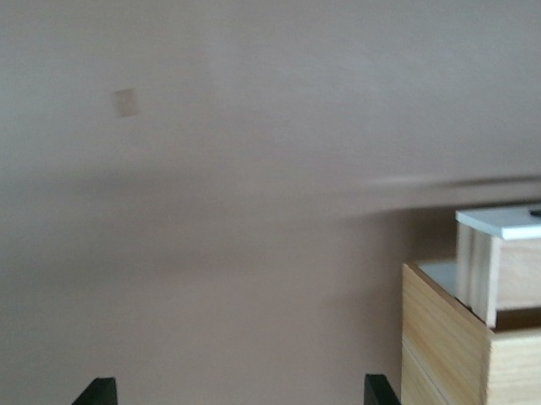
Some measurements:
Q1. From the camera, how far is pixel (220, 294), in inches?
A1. 21.5in.

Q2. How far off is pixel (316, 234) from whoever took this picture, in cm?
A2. 53.7cm.

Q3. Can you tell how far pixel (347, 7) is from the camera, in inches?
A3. 18.9in.

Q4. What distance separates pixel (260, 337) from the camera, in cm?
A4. 56.4cm.

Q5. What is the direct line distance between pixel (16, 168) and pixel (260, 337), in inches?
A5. 14.6in.

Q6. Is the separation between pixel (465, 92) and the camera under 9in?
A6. No.

